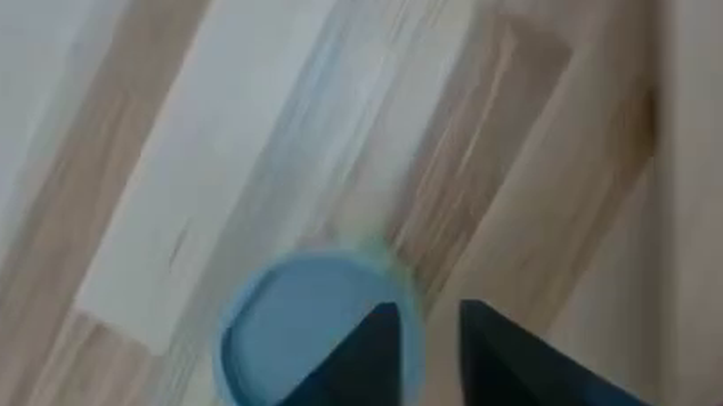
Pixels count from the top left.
Input: Depth to the blue-topped can at (301, 351), please.
Output: About 190 mm
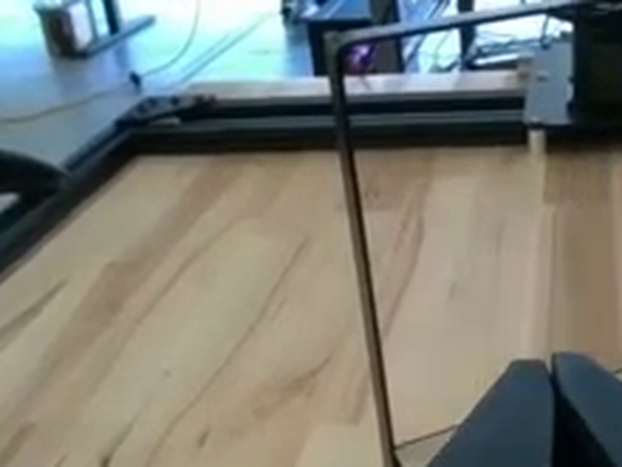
Input: Depth to point (83, 154), please.
Output: About 696 mm
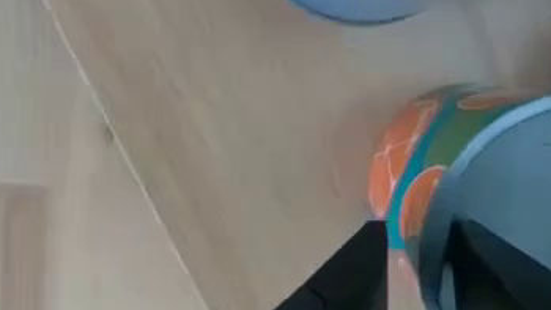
Input: Depth to point (276, 210), please.
Output: About 144 mm
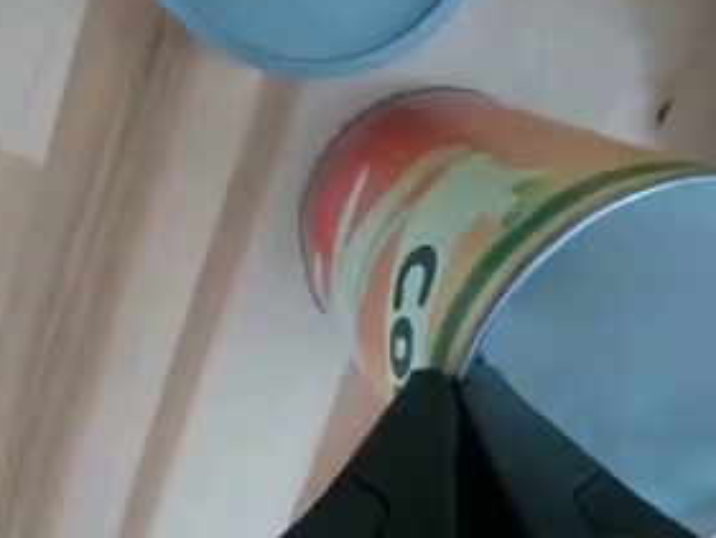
Input: Depth to point (245, 266), please.
Output: About 197 mm
